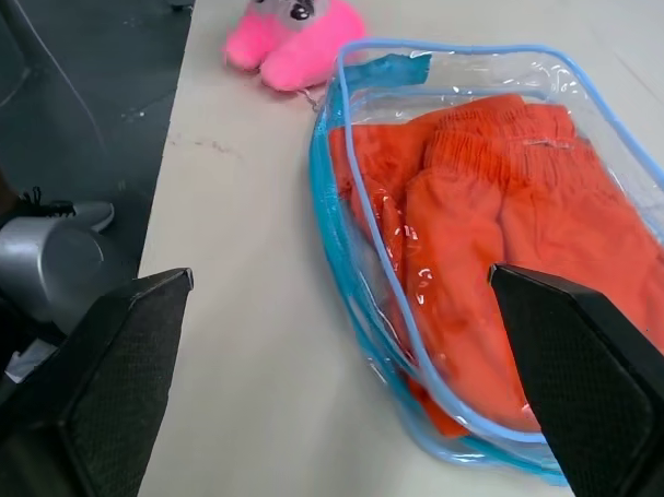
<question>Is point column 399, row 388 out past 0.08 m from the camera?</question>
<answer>Yes.</answer>
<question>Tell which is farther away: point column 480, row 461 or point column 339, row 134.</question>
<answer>Point column 339, row 134.</answer>
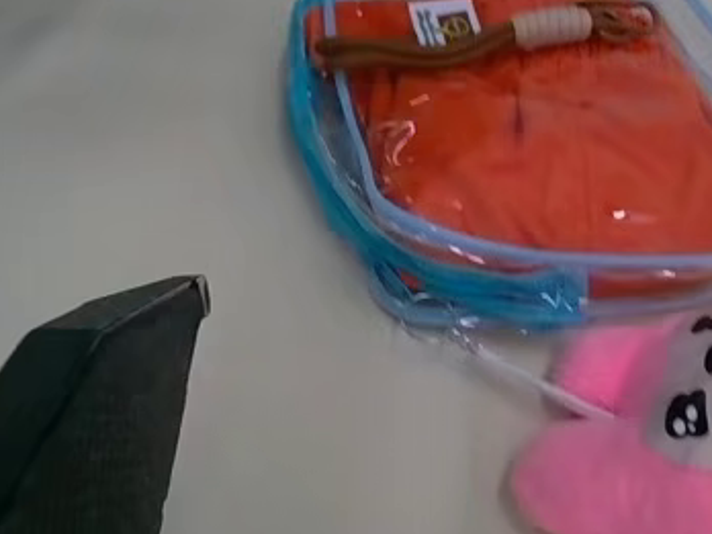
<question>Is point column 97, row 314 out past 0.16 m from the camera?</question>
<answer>No.</answer>
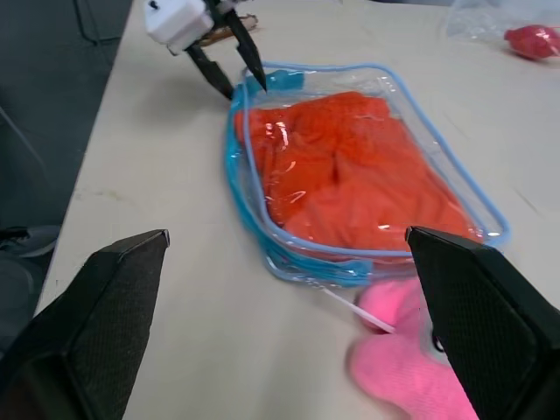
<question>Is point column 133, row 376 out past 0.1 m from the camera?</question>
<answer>No.</answer>
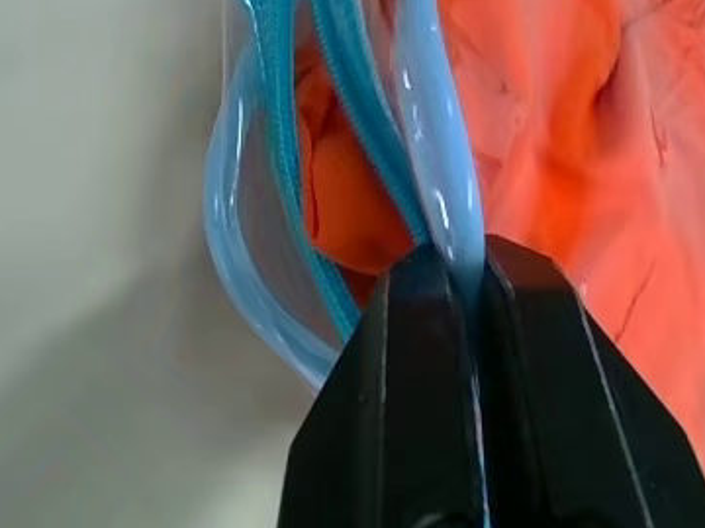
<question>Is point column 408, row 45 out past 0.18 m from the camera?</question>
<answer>No.</answer>
